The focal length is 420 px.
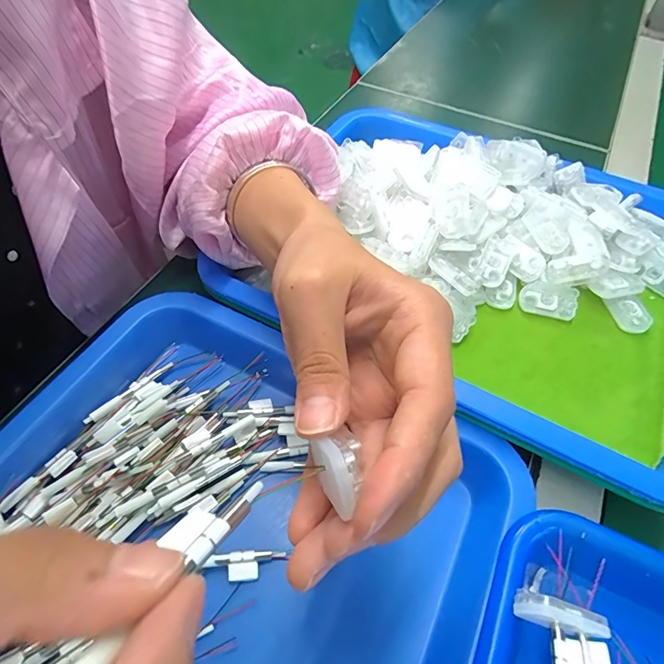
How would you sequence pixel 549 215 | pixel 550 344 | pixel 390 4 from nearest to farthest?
pixel 550 344
pixel 549 215
pixel 390 4

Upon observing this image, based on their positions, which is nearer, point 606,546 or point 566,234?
point 606,546

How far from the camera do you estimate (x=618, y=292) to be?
0.964ft

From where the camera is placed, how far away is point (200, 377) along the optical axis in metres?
0.28

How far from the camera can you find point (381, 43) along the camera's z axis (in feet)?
3.86

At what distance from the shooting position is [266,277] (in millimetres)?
301

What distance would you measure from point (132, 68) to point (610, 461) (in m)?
0.32

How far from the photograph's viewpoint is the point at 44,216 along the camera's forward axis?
22.3 cm

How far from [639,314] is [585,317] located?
32mm

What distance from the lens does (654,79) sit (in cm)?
61.9

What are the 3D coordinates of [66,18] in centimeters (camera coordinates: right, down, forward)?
(-13.3, -15.7, 21.3)

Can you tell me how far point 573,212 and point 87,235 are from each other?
0.34 metres

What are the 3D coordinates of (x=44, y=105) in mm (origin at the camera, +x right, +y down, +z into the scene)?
(-137, -108, 202)

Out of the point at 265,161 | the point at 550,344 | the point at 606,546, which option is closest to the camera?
the point at 606,546

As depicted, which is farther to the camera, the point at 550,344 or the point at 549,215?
the point at 549,215

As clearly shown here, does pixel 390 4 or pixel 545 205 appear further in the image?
pixel 390 4

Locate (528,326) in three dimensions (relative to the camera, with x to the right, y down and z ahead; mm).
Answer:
(137, -4, 296)

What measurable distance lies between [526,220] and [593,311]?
8.2 cm

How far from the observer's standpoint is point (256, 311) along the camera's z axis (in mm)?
271

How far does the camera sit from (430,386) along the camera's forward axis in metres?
0.12

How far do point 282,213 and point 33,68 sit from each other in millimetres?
126

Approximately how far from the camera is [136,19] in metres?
0.23

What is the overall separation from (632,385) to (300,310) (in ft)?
0.78
